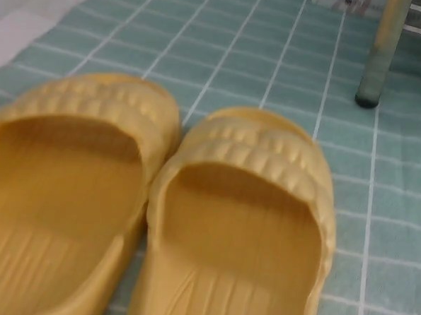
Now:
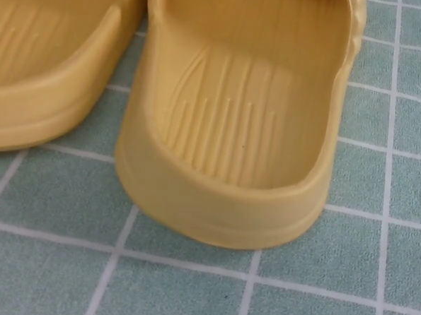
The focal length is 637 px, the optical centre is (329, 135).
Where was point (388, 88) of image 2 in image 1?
[357, 300]
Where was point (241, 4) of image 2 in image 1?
[228, 225]
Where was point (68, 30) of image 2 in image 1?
[76, 256]
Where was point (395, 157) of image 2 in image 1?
out of view
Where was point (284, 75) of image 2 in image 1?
[263, 294]
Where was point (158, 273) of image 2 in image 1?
out of view
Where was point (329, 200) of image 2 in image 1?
out of view
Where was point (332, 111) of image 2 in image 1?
out of view
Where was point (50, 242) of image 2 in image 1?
out of view
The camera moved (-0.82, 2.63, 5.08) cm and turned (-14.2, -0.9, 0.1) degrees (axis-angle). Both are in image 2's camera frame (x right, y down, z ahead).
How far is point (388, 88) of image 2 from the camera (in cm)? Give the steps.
Same point in image 1: (357, 300)
Lens distortion: small
Without the rotation = (357, 300) rotated by (14.2, 0.9, -0.1) degrees = (366, 139)
Shift in y = 139 − 88 = 51 px
Pixels from centre = 139 − 135 = 4 px
Depth = (focal length × move down − pixels from centre × move ahead) / shift = (637 × 2.63 − 4 × 5.08) / 51 = (1675.31 − 20.32) / 51 = 1654.99 / 51 = 32.5 cm
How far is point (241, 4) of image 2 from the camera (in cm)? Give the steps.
Same point in image 1: (228, 225)
Lens distortion: small
Without the rotation = (228, 225) rotated by (14.2, 0.9, -0.1) degrees = (239, 66)
Shift in y = 66 − 4 = 62 px
Pixels from centre = 66 − 135 = -69 px
Depth = (focal length × move down − pixels from centre × move ahead) / shift = (637 × 2.63 − (-69) × 5.08) / 62 = (1675.31 − (-350.52)) / 62 = 2025.83 / 62 = 32.7 cm
